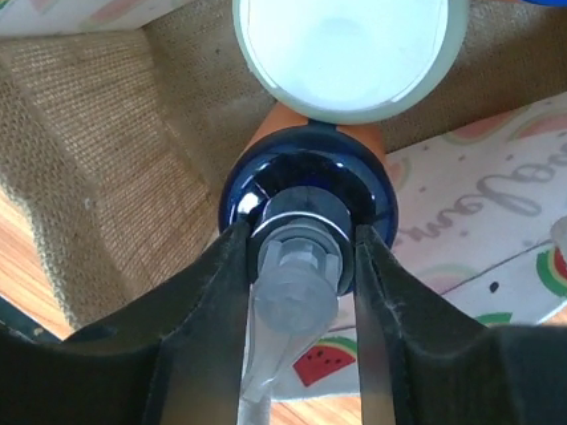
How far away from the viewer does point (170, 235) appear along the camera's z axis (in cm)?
22.7

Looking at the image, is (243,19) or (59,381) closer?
(59,381)

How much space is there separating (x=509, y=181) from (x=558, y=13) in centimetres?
9.9

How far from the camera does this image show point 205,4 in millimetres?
266

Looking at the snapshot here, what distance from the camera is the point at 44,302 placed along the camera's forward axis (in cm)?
36.2

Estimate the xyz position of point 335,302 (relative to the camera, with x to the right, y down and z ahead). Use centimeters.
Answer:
(1.2, 2.1, 12.1)

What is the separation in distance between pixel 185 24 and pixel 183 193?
0.308 ft

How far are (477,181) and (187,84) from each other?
0.533 feet

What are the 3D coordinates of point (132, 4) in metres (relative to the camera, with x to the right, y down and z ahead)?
(-0.065, -0.090, 0.221)

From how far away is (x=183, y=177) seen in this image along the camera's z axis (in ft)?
0.811

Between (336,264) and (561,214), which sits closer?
(336,264)

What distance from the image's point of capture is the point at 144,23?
0.257 meters

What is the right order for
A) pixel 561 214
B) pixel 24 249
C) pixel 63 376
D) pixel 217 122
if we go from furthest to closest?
pixel 24 249
pixel 217 122
pixel 561 214
pixel 63 376

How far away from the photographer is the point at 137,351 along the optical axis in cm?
6.5

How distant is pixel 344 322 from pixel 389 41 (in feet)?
0.360

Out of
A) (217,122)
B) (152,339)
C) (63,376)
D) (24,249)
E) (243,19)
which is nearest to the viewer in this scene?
(63,376)

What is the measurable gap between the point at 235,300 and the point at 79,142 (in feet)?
0.307

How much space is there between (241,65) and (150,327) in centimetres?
21.6

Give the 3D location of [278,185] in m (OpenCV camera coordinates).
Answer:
(-0.001, -0.008, 0.153)

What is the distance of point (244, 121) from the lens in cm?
28.8

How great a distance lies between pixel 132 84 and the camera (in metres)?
0.228

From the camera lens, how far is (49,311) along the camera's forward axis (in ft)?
1.196
